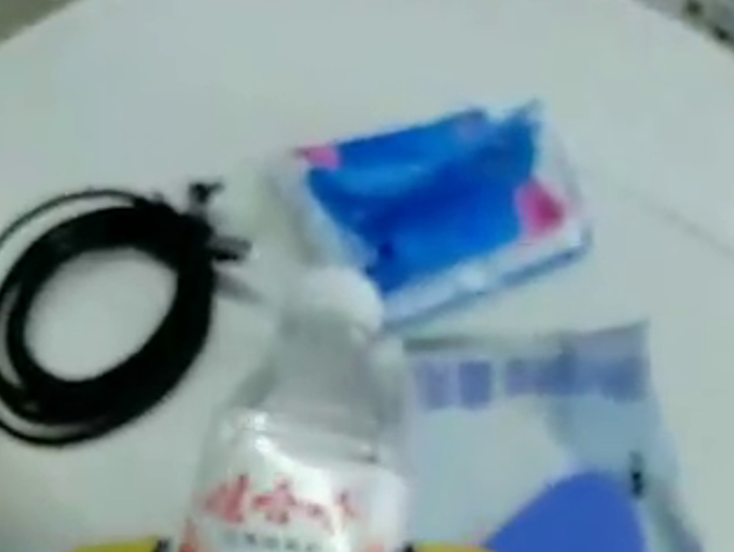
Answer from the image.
Give me the difference in range between the surface at <679, 511> and the surface at <351, 485>, the first being farther. Answer in millimeters. Estimated 43mm.
Less than 800mm between the lens and the surface at <503, 57>? (Y/N) Y
What's the depth of the surface at <344, 485> in this frame, in millimeters? Roughly 100mm.
I'm trying to tell which is farther from the camera, the surface at <5, 26> or the surface at <660, 359>. The surface at <5, 26> is deeper.
How far back from the lens is the surface at <442, 466>, in millimeters? Its depth is about 148mm.
Measure the surface at <5, 26> to the surface at <344, 485>, straight line. Answer in millimeters. About 3172mm apart.
